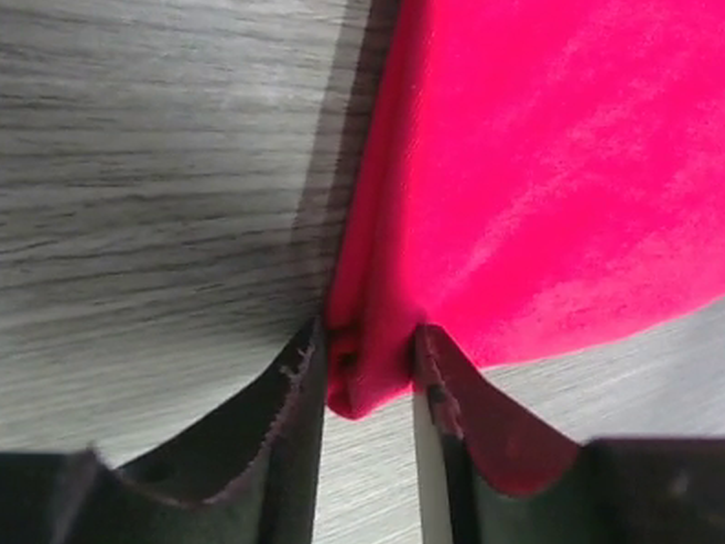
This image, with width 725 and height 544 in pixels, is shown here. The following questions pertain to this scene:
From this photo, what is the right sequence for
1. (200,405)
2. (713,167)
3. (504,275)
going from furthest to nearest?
(713,167) → (504,275) → (200,405)

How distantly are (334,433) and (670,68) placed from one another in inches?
4.67

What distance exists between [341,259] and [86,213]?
0.167ft

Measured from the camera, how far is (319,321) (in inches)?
5.69

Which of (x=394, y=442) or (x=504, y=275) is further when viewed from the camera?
(x=394, y=442)

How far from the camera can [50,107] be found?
0.096m

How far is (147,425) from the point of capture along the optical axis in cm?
13.9

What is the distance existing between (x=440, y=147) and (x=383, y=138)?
12mm

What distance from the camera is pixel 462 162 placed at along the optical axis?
140mm

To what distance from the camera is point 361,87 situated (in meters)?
0.126

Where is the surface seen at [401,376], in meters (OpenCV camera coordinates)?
(0.009, 0.023, 0.160)

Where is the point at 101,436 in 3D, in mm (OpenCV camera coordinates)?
(-47, 30, 133)

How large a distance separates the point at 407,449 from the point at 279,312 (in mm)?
79

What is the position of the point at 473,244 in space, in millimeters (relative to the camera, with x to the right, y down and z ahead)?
(24, -6, 153)

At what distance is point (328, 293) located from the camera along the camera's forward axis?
14.7 cm

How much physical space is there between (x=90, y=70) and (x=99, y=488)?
0.253ft

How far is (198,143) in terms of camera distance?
0.113 metres

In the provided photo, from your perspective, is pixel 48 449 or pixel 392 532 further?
pixel 392 532

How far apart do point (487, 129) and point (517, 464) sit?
3.18 inches

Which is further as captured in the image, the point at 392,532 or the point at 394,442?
the point at 392,532

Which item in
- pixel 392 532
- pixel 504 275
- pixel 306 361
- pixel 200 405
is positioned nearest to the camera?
pixel 306 361

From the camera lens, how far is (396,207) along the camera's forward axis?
13.6cm

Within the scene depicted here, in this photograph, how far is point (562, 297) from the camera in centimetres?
18.4
